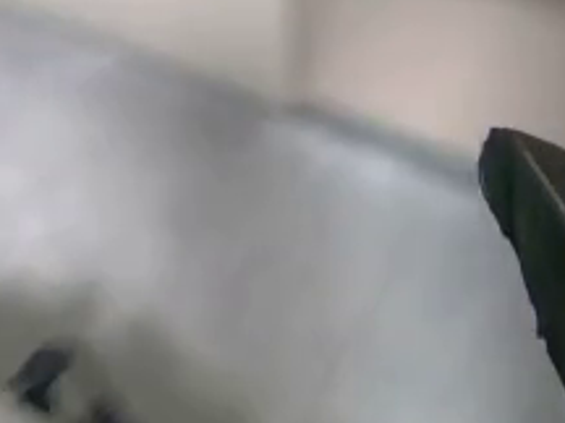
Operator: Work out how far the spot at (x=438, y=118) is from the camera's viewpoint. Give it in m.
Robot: Roughly 0.725 m.
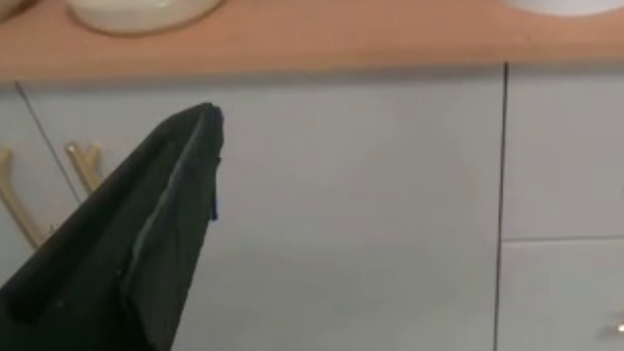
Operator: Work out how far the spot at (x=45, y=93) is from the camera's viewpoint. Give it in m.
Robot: Roughly 0.504 m.
